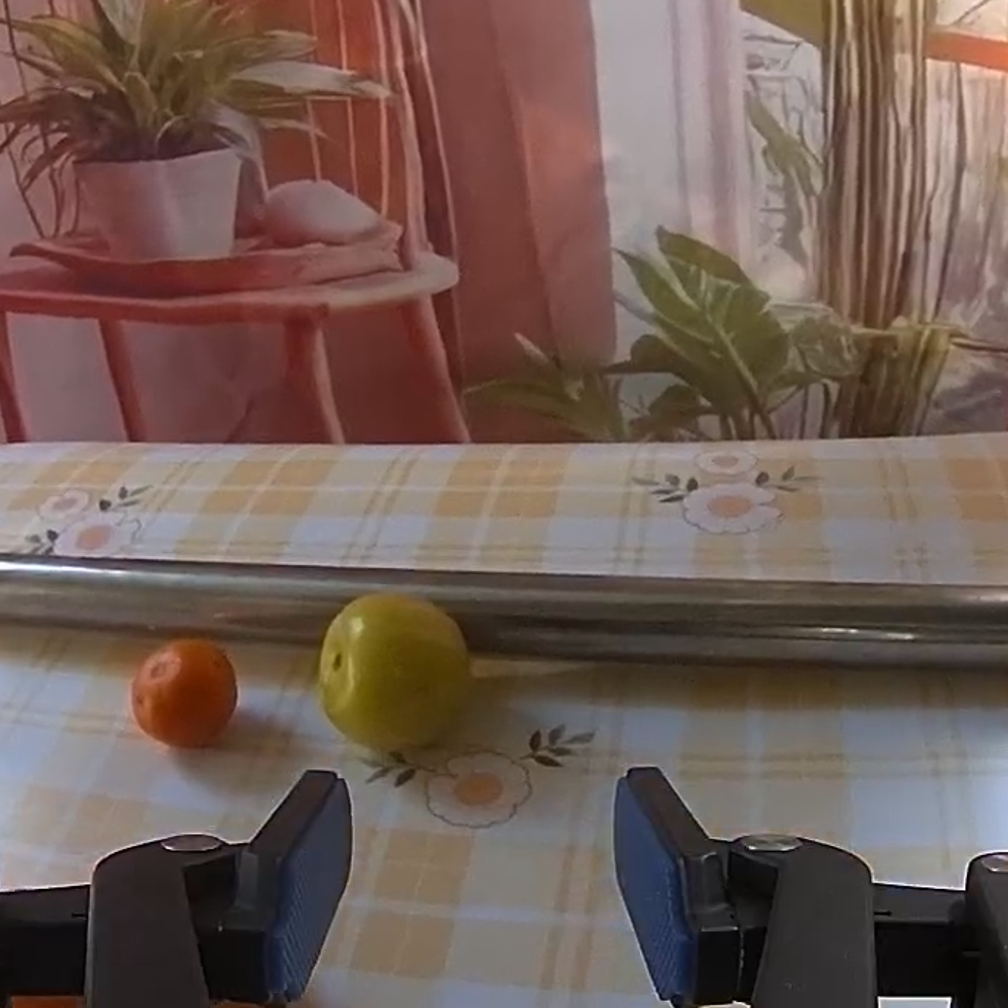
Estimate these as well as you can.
Q1. Estimate the true distance between the small orange at x=184, y=693 and the telescopic pole at x=682, y=605.
[A] 72 cm
[B] 34 cm
[C] 152 cm
[D] 16 cm
A1. D

Q2. How wide should I open the fingers to get around the green apple?
[A] 18 cm
[B] 5 cm
[C] 9 cm
[D] 35 cm
A2. B

Q3. depth of the green apple
[A] 56 cm
[B] 32 cm
A3. B

Q4. Camera-to-telescopic pole range?
[A] 16 cm
[B] 152 cm
[C] 72 cm
[D] 34 cm
A4. D

